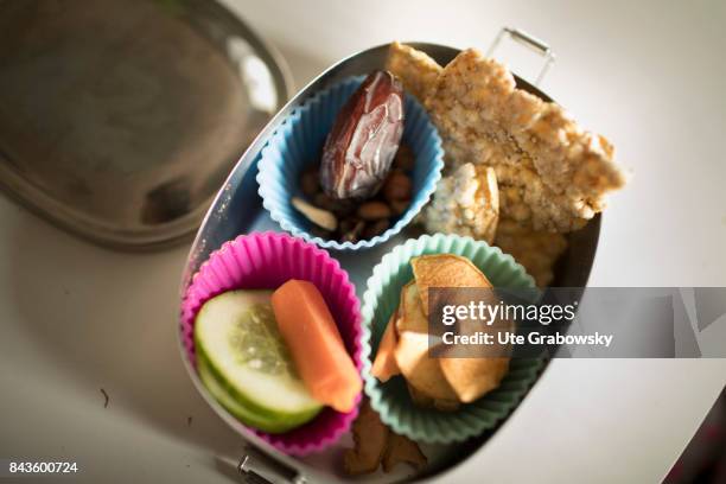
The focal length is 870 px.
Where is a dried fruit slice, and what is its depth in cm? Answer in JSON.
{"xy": [445, 274], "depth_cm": 27.4}
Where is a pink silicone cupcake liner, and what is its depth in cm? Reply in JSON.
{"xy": [271, 275], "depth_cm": 29.7}
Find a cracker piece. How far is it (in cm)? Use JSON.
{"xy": [465, 203], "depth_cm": 29.1}
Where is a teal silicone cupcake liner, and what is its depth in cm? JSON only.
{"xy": [395, 386], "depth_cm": 29.0}
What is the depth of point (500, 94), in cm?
28.6
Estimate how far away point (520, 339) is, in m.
0.281
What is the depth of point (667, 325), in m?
0.313
